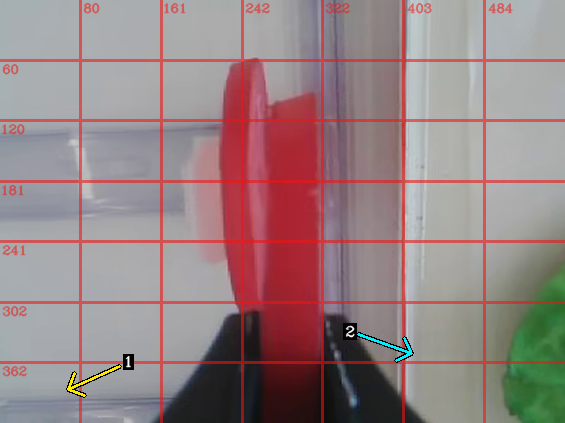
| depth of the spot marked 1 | 11.6 in |
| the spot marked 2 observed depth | 11.0 in |
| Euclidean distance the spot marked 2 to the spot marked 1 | 5.7 in |
